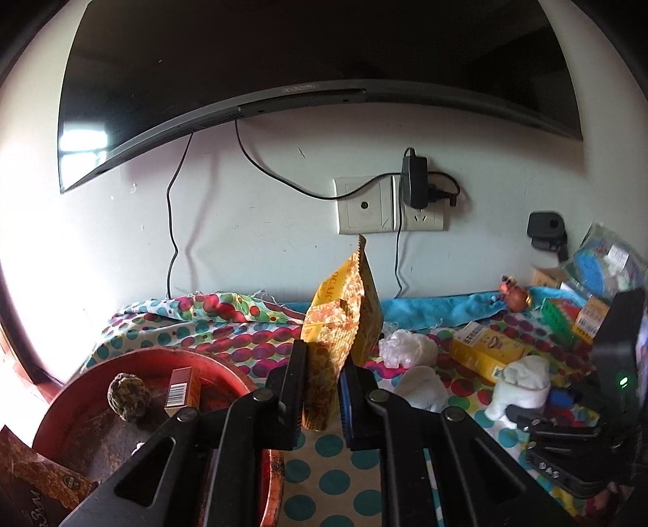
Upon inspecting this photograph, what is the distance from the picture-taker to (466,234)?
372mm

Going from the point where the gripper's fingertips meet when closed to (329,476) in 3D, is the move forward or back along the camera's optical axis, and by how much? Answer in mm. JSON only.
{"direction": "forward", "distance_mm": 27}

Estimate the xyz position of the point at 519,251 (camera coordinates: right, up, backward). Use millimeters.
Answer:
(397, 57, -376)

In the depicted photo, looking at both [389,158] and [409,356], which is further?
[389,158]

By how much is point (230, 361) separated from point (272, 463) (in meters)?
0.185

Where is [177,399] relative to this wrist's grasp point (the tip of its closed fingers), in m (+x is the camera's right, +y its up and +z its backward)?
(-0.147, -0.088, -0.074)

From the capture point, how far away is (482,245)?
1.243 feet

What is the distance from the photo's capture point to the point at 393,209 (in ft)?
1.168

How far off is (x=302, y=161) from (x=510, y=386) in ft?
1.239

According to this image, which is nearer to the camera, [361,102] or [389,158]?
[361,102]

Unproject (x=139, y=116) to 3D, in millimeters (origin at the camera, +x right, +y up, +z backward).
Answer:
(-233, 210, -204)

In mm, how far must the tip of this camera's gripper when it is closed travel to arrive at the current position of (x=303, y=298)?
297

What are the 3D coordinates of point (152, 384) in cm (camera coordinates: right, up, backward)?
(-22.1, -13.9, -25.3)

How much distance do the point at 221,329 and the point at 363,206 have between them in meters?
0.293

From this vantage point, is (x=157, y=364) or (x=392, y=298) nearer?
(x=157, y=364)

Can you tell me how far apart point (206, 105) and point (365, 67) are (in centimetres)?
18.3

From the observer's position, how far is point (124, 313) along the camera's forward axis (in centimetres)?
37.9

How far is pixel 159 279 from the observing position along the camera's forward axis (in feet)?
1.395

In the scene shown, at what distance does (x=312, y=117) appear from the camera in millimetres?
308

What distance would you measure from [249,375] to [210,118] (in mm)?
322

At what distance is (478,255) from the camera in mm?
386

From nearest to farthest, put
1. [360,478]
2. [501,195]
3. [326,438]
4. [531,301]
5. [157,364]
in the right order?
1. [360,478]
2. [326,438]
3. [157,364]
4. [531,301]
5. [501,195]

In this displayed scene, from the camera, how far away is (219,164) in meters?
0.341

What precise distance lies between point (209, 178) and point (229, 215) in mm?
72

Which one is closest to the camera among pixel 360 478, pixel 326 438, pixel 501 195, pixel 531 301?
pixel 360 478

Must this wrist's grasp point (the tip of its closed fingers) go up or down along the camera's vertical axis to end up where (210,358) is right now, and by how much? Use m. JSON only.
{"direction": "down", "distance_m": 0.055}

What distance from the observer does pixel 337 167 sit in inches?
13.31
